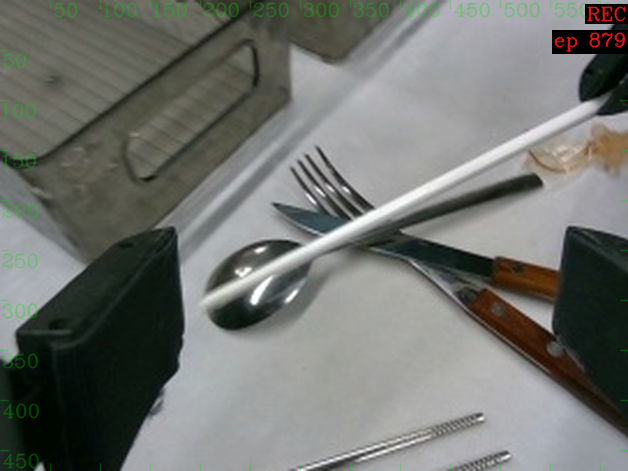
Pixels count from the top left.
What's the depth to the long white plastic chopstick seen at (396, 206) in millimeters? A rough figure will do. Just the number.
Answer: 208
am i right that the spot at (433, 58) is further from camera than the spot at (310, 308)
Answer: yes
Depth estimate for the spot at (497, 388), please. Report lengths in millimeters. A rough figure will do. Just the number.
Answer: 202
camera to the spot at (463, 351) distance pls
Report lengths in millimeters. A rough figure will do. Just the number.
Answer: 211
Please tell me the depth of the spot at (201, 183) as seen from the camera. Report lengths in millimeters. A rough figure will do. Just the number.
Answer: 262
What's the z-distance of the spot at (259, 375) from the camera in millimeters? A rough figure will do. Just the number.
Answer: 207
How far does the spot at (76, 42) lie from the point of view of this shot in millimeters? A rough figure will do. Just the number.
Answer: 326
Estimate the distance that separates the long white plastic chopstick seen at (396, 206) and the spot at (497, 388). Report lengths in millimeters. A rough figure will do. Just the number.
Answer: 85
